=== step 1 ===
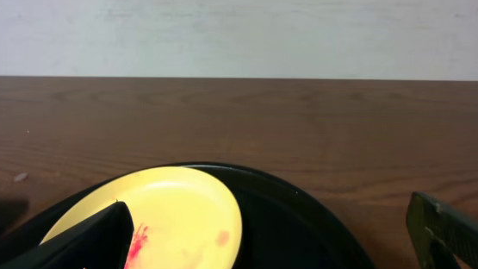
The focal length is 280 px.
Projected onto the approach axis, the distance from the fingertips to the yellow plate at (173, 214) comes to 0.157 m.
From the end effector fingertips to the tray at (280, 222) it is 0.208 m.
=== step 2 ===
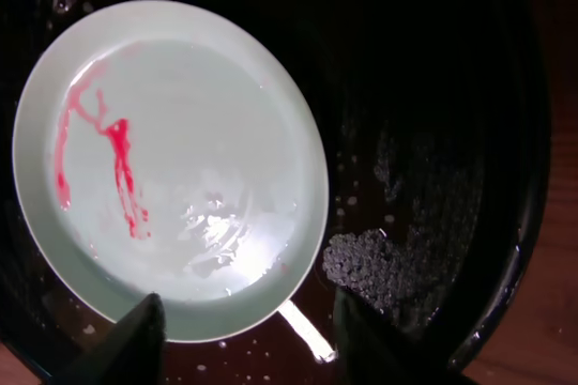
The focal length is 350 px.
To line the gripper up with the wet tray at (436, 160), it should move 0.092 m right and 0.016 m up.
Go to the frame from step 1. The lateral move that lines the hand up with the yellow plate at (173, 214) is 0.095 m left.
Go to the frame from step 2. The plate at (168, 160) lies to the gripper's left.
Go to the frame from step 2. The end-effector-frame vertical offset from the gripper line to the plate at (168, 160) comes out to 0.005 m up.
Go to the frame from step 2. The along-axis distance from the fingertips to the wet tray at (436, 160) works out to 0.083 m.
